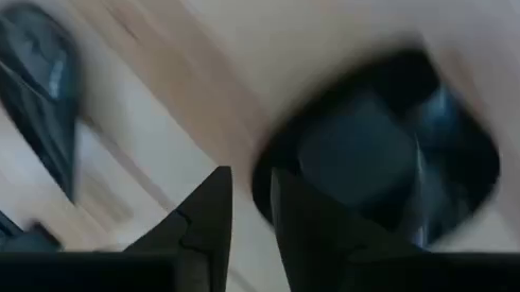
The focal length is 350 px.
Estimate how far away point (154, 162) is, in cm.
18.0
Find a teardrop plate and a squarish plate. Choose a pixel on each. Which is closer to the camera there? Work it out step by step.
Teardrop plate: at (39, 79), depth: about 16.1 cm
Squarish plate: at (378, 162), depth: about 14.1 cm
Compare the depths: 14.1 < 16.1
Closer to the camera: squarish plate
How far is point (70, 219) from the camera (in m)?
0.21
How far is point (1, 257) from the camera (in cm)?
3.6
